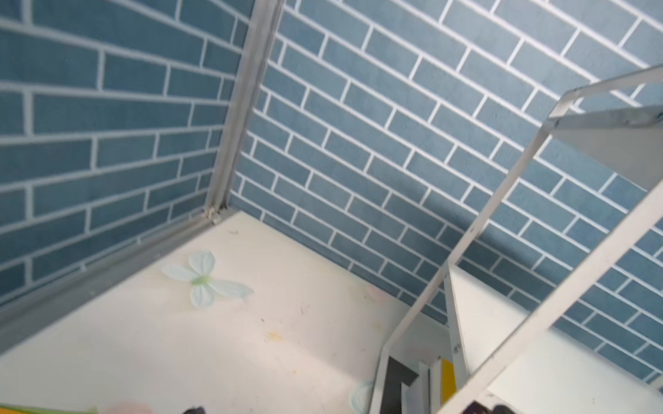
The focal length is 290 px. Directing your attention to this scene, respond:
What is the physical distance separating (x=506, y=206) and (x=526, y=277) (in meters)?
0.150

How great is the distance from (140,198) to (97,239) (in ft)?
0.249

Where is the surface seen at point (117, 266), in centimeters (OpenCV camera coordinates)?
(-26.3, 7.0, 36.8)

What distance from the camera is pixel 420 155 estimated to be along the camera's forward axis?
1.744 feet

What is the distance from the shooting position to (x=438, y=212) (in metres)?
0.555

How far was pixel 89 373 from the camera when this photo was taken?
248 millimetres

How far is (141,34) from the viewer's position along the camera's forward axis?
35.3 centimetres

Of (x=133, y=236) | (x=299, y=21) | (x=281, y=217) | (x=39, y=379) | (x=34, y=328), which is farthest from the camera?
(x=281, y=217)

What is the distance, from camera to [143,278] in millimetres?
362

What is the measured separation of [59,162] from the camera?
1.051ft

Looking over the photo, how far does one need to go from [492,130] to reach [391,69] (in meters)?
0.195

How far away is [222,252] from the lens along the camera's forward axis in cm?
47.0

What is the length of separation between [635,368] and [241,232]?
34.21 inches

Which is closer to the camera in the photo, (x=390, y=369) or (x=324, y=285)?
(x=390, y=369)

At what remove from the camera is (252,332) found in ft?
1.170

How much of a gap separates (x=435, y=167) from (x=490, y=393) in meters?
0.411

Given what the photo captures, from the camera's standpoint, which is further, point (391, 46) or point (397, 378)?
point (391, 46)

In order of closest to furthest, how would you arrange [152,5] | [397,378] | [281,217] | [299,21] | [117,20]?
1. [117,20]
2. [152,5]
3. [397,378]
4. [299,21]
5. [281,217]

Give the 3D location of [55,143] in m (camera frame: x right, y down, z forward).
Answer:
(-0.269, -0.056, 0.310)

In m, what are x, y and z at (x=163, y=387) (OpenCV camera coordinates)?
(-0.156, 0.157, 0.261)

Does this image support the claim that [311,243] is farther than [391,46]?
Yes

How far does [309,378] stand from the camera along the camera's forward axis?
333 millimetres

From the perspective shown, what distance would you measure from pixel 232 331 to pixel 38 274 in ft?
0.732
